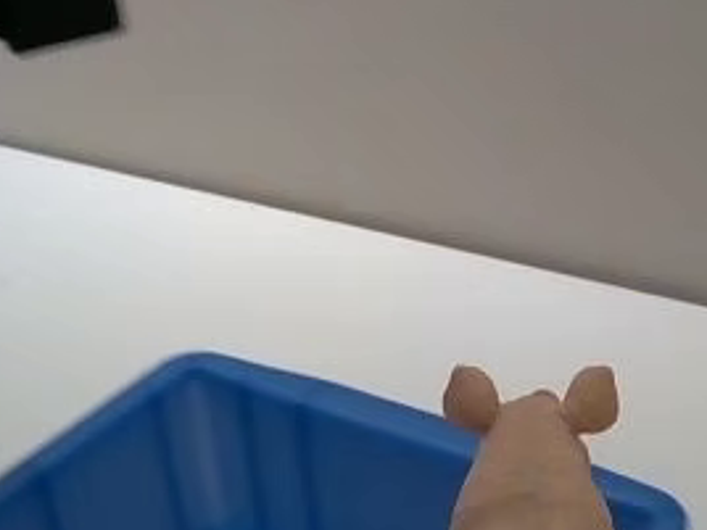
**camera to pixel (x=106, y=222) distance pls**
61.1cm

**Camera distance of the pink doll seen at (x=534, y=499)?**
15.6cm

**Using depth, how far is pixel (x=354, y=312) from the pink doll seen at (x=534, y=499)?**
35.5cm

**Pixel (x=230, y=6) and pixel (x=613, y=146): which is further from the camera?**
Pixel (x=230, y=6)

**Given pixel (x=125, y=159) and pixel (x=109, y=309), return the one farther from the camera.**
Pixel (x=125, y=159)

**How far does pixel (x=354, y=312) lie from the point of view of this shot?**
50.9cm

